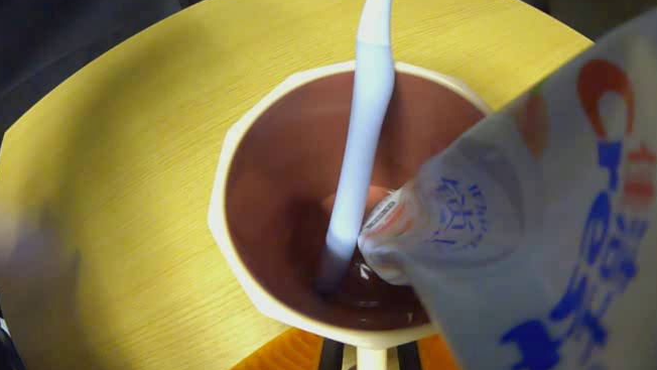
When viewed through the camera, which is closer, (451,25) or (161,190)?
(161,190)

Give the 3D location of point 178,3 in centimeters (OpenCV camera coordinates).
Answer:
(-44.4, -56.2, 70.7)

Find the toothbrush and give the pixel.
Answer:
[376, 55]

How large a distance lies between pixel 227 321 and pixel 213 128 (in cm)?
16.9

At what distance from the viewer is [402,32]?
0.276 meters

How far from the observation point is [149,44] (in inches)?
14.41

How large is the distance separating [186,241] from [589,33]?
0.442 m

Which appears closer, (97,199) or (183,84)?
(97,199)

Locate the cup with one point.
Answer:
[245,197]

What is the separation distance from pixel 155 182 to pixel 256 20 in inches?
9.66

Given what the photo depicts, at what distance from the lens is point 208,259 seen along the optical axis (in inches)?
7.80

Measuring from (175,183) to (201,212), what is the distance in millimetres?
40

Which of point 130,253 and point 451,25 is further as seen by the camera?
point 451,25

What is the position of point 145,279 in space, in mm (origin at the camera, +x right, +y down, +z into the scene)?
(-133, 78, 198)

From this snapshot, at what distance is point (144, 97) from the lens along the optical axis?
301mm

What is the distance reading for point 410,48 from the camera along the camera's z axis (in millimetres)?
262

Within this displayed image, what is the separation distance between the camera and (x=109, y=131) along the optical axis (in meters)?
0.287

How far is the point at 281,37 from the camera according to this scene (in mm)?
305

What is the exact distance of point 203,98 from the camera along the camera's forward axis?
0.278 m
